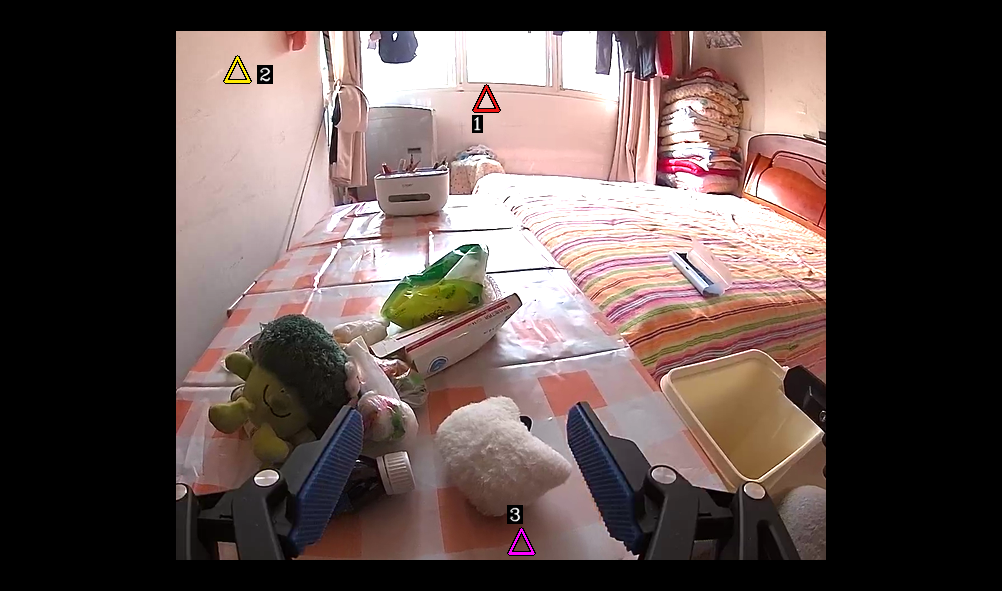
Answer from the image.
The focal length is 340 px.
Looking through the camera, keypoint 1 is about 246.3 cm away.
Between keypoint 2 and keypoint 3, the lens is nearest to keypoint 3.
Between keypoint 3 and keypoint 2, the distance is 113.8 cm.
